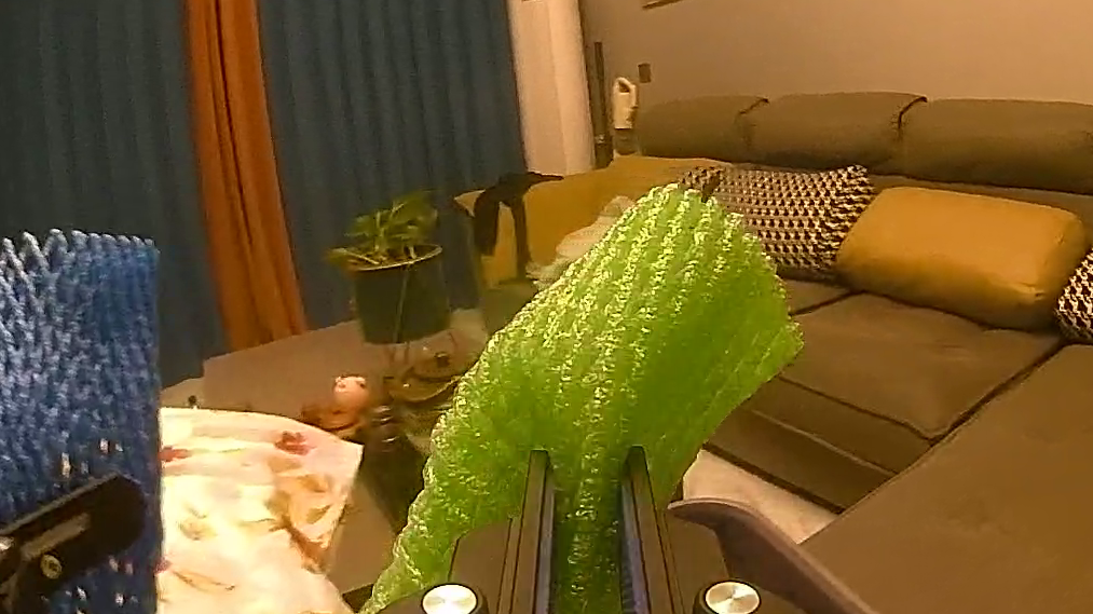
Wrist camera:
> Determine whether the potted plant at (x=394, y=265) is wider than 10 cm.
[A] Yes [B] No
A
> Camera-to-potted plant at (x=394, y=265) range?
[A] 228.7 cm [B] 116.3 cm
B
